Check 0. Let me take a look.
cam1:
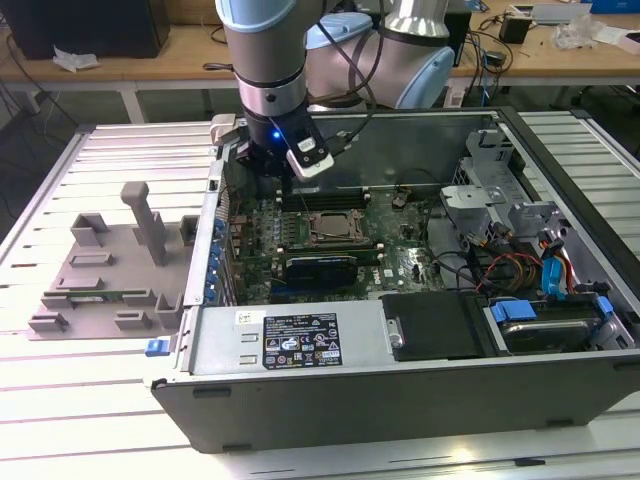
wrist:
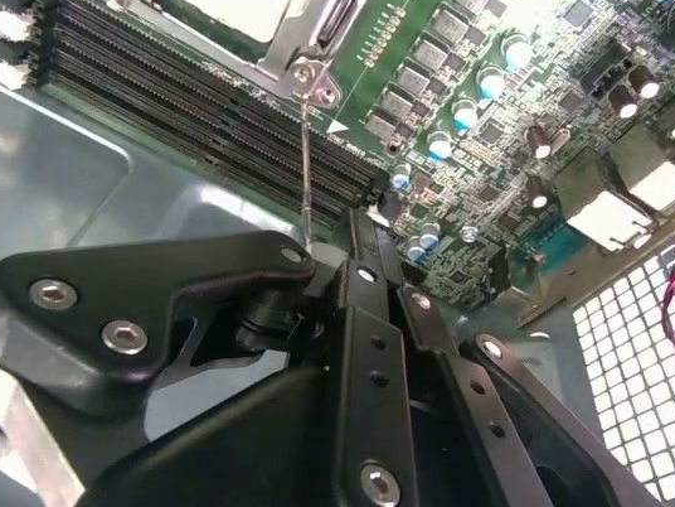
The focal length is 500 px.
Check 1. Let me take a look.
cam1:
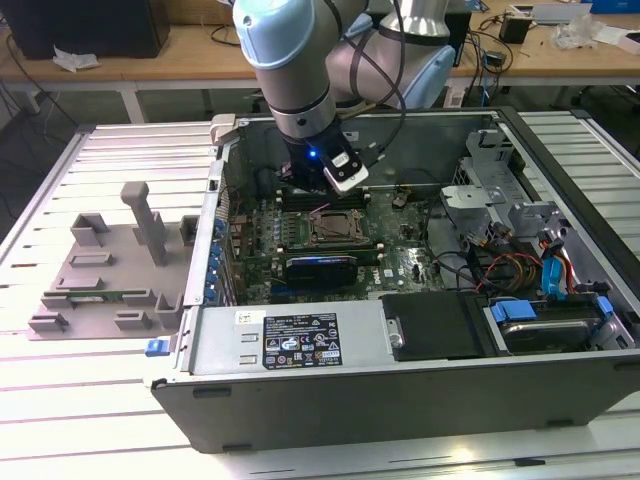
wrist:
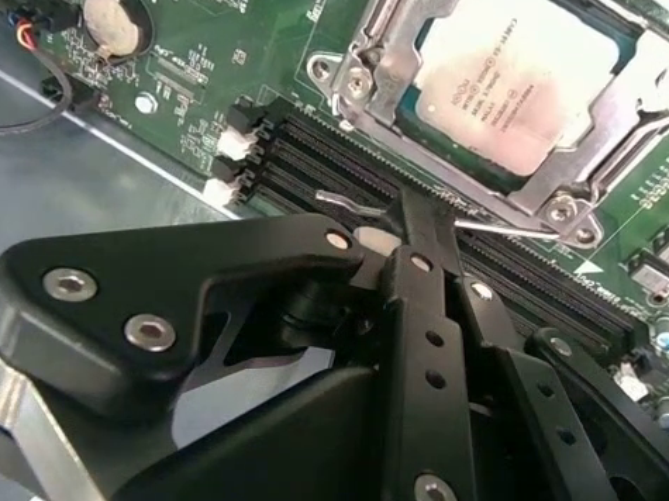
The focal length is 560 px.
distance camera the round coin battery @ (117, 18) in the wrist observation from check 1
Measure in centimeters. 17.9
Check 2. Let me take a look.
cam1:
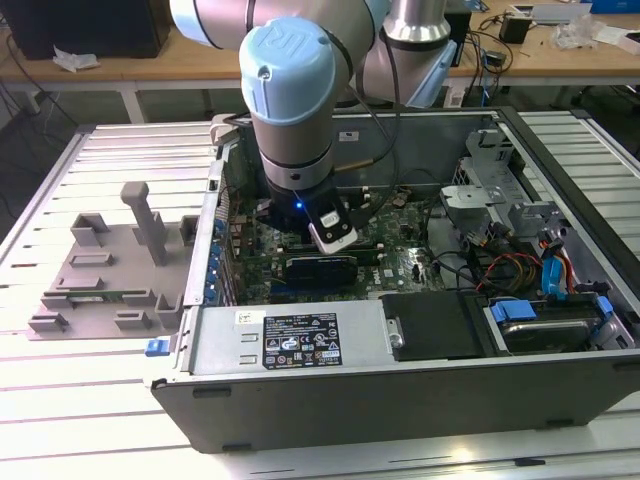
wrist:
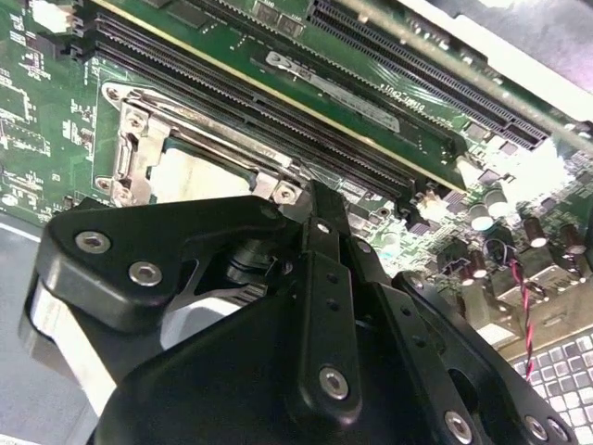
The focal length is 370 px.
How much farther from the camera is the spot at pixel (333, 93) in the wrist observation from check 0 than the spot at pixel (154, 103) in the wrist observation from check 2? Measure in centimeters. 3.8
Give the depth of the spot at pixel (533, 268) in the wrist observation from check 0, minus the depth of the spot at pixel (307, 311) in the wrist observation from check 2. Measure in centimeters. 14.2
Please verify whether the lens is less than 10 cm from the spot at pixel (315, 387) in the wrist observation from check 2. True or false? true
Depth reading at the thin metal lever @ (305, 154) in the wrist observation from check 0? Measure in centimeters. 19.8
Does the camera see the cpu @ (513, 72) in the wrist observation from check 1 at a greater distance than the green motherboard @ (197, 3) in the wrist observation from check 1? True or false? false
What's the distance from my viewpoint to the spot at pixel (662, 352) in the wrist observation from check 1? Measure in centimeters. 17.3
